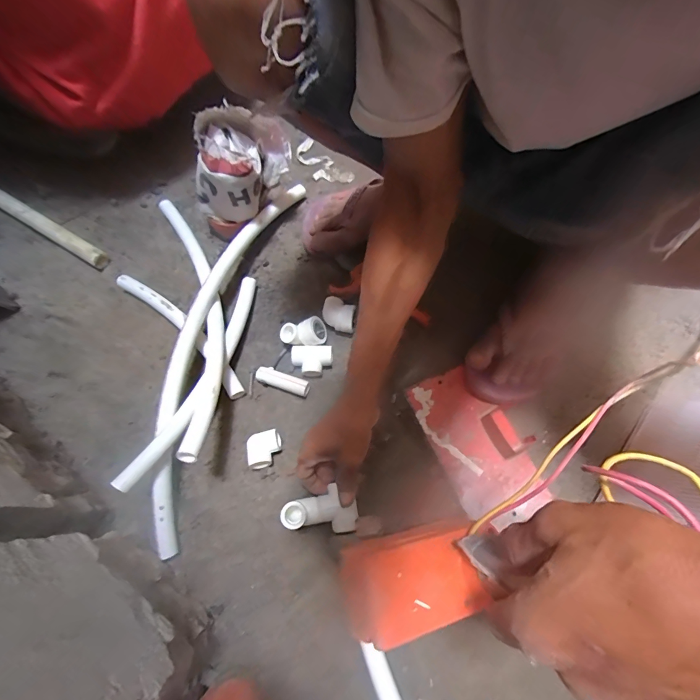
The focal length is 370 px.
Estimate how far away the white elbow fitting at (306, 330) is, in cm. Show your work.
Opposite edges: (279, 331), (327, 332)
Real size ≈ 6.6 cm
Size in the image = sqrt((327 - 279)^2 + (332 - 331)^2) = 48 px
Depth = focal length * real size / size in the image = 370 * 6.6 / 48 = 50.9 cm
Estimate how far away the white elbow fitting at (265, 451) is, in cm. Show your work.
Opposite edges: (264, 431), (264, 468)
Real size ≈ 4.7 cm
Size in the image = 468 - 431 = 37 px
Depth = focal length * real size / size in the image = 370 * 4.7 / 37 = 47.0 cm
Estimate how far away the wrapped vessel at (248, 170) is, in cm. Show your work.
Opposite edges: (225, 101), (225, 240)
Real size ≈ 19.5 cm
Size in the image = 240 - 101 = 139 px
Depth = focal length * real size / size in the image = 370 * 19.5 / 139 = 51.9 cm
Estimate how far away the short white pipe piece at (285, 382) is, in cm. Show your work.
Opposite edges: (255, 371), (309, 390)
Real size ≈ 7.6 cm
Size in the image = sqrt((309 - 255)^2 + (390 - 371)^2) = 57 px
Depth = focal length * real size / size in the image = 370 * 7.6 / 57 = 49.3 cm
